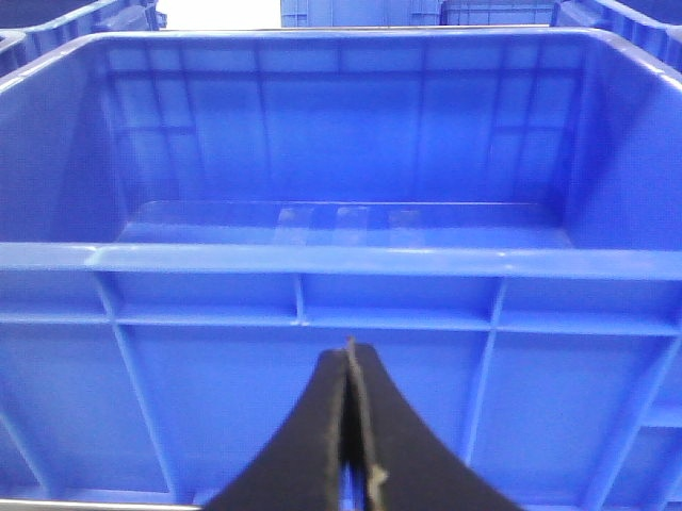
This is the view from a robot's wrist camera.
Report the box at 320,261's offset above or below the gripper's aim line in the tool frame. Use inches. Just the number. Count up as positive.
0.2

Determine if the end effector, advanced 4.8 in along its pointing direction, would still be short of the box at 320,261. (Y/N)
N

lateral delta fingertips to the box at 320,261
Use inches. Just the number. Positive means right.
-0.4

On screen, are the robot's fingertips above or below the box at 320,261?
below

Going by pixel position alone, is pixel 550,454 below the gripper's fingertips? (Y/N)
Y

